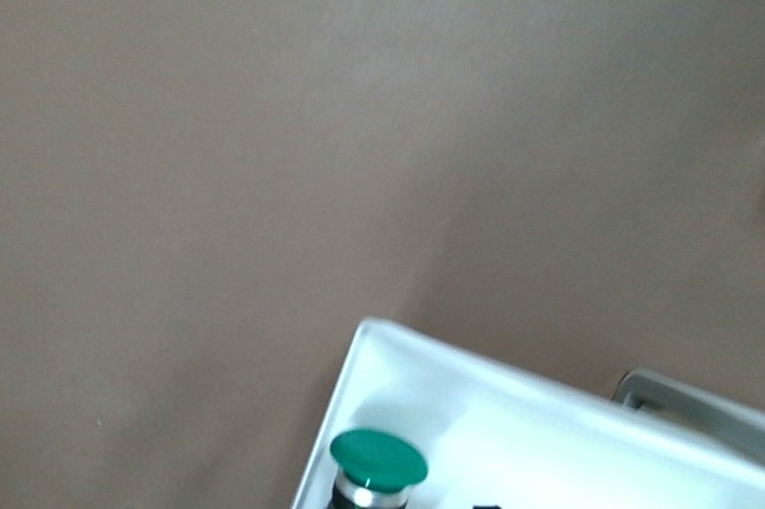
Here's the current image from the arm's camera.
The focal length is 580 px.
1. Does the green button stretch wider than 0.017 m? (yes/no)
Yes.
